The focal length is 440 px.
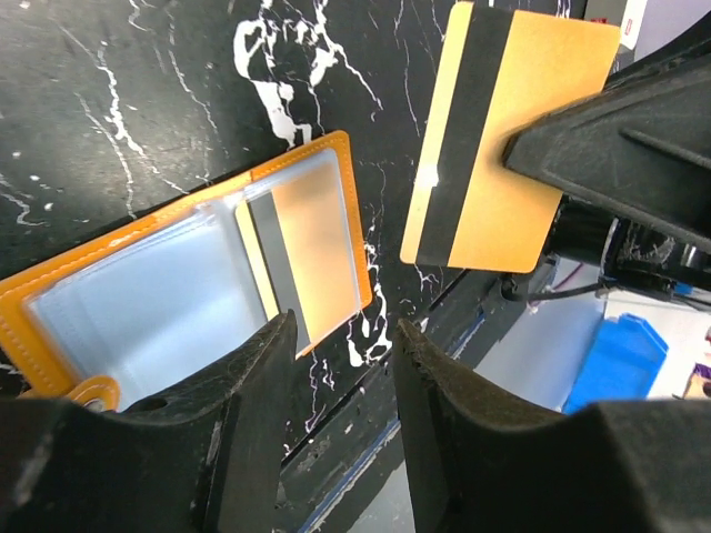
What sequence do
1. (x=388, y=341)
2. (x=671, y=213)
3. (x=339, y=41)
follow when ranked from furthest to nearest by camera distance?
(x=388, y=341), (x=339, y=41), (x=671, y=213)

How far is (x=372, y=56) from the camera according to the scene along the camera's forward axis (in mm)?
214

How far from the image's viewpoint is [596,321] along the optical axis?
0.821m

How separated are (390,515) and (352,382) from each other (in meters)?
0.186

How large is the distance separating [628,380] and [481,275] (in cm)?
60.0

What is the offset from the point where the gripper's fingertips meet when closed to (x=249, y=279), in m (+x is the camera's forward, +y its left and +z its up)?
(0.035, 0.040, 0.015)

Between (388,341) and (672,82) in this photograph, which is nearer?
(672,82)

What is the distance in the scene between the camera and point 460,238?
15.7cm

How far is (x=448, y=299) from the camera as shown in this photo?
351 millimetres

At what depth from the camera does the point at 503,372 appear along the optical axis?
1.661 ft

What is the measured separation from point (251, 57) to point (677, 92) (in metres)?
0.145

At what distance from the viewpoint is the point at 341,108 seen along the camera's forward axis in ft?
0.686

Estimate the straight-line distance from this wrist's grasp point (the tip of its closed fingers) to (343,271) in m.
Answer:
0.080

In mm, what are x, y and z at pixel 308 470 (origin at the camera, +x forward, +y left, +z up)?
(280, 25, -129)

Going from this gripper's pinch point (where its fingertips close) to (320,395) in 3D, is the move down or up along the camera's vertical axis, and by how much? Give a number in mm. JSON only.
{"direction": "down", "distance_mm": 57}

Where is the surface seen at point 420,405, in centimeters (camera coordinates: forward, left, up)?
(9.0, -1.5, -2.8)

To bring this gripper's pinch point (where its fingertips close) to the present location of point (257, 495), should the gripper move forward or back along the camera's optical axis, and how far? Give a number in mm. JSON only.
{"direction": "back", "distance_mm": 59}

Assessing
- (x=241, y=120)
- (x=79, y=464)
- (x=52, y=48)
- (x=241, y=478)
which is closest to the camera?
(x=79, y=464)

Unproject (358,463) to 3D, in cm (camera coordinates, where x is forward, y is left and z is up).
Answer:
(32.2, -0.8, -14.4)

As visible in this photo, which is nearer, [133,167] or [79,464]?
[79,464]

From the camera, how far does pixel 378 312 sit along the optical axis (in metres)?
0.283

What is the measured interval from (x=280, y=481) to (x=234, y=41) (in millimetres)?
236

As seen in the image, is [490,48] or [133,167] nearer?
[490,48]

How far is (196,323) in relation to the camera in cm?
16.9

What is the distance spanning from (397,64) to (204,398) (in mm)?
205

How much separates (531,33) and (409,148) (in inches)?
5.16

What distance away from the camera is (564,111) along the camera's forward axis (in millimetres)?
136
